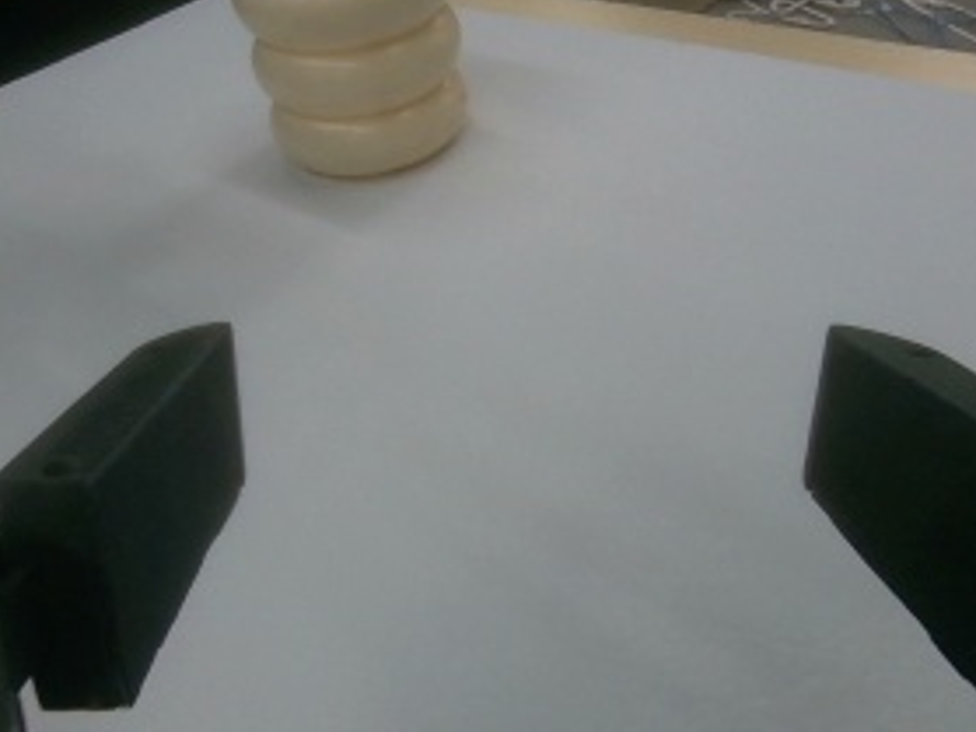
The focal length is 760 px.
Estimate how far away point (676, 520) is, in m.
0.22
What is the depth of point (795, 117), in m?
0.38
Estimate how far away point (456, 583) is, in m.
0.21
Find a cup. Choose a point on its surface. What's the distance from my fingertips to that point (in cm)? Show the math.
Where the fingertips would meet: at (513, 355), depth ~ 11.2 cm
Cup: at (344, 8), depth ~ 32.3 cm
Ahead = object depth - fingertip depth = 32.3 - 11.2 = 21.1 cm
Right of the fingertips ~ -5.5 cm
Down from the fingertips ~ -13.5 cm
Distance = sqrt(ahead**2 + right**2 + down**2) = sqrt(21.1**2 + (-5.5)**2 + (-13.5)**2) = 25.6 cm
